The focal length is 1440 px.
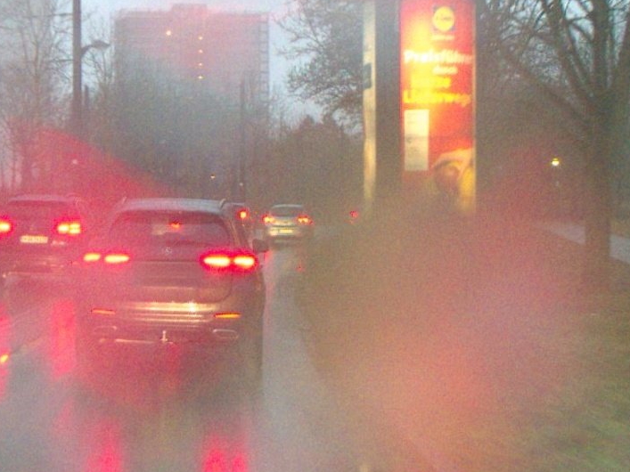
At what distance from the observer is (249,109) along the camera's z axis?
1323 centimetres

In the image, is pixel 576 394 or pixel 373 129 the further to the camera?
pixel 373 129

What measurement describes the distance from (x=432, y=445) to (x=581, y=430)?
3.02 feet

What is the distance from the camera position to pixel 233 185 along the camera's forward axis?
13.2 m

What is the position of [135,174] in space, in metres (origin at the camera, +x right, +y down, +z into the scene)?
(-1.64, -0.53, 13.16)

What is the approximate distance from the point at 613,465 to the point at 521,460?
50 cm

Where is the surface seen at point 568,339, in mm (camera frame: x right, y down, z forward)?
(2472, 969, 14621)

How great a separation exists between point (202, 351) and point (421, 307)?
586cm

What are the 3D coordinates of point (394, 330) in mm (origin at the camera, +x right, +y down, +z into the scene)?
(866, 1007, 16334)

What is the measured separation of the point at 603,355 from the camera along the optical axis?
534 inches

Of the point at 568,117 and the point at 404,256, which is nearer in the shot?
the point at 404,256

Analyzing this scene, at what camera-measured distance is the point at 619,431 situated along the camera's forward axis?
952 cm

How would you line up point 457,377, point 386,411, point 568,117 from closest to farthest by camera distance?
point 386,411
point 457,377
point 568,117

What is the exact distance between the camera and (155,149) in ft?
43.1

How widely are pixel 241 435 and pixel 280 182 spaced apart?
2229 mm

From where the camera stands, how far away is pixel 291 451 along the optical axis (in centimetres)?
1305

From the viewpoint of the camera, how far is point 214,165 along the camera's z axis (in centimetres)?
1317

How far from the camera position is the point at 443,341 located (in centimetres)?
1514

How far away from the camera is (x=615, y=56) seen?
24484mm

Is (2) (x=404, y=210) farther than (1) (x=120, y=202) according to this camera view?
Yes

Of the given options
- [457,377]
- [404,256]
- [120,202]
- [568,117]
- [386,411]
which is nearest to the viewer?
[386,411]

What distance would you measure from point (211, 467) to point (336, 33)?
9865mm

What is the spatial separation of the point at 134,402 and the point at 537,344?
4.06m
